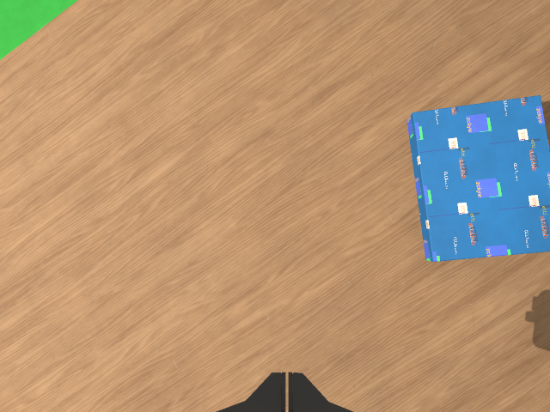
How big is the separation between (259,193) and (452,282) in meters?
0.251

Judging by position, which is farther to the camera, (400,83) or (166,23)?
(166,23)

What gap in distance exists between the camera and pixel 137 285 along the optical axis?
0.489 m

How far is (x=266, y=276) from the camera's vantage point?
0.468 meters

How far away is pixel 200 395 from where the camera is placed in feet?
1.531

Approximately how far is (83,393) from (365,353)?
14.16 inches

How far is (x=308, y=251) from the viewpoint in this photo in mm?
463

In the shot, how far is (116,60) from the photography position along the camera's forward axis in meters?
0.518

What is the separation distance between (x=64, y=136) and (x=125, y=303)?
0.242m

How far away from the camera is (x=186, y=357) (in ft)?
1.551

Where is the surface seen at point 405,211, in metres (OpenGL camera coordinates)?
(0.155, -0.007, -0.452)

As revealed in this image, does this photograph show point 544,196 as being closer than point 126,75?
Yes

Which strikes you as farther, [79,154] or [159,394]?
[79,154]

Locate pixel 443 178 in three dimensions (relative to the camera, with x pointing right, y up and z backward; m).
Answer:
(0.185, 0.030, -0.418)

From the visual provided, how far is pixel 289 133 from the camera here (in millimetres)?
478

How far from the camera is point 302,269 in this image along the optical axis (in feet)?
1.518

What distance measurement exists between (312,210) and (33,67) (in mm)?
440
